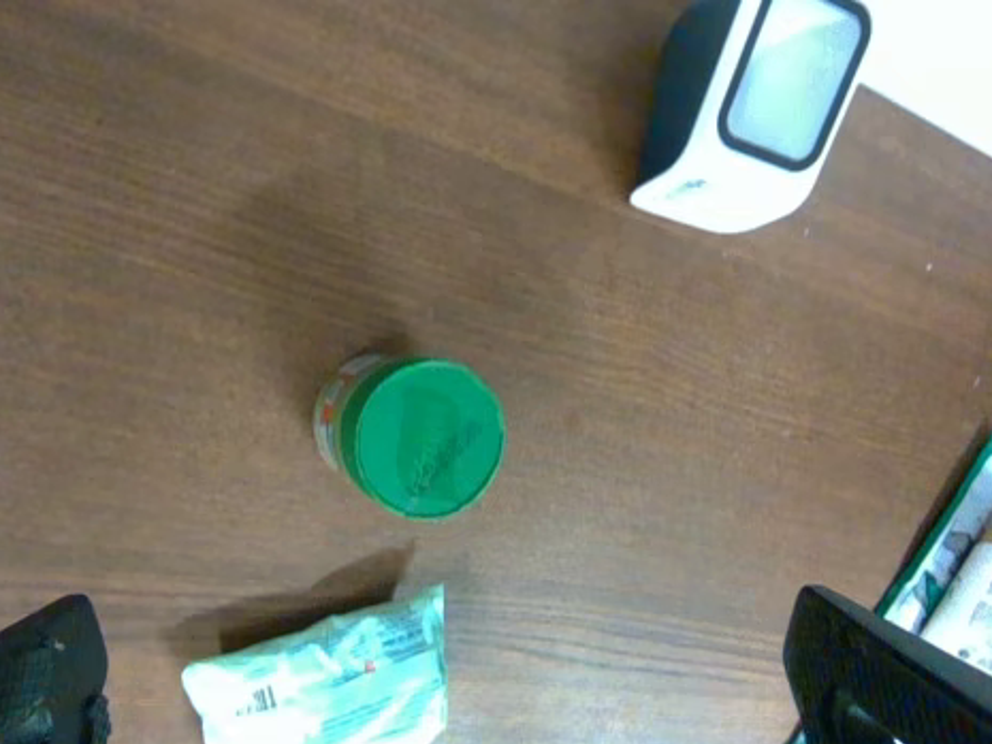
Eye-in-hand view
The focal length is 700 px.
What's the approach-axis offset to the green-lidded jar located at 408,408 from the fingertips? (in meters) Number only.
0.174
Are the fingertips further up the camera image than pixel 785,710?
yes
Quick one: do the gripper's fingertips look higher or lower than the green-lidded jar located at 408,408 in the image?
lower
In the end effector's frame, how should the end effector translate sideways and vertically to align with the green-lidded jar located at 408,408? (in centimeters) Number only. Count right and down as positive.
-1.7, 5.8
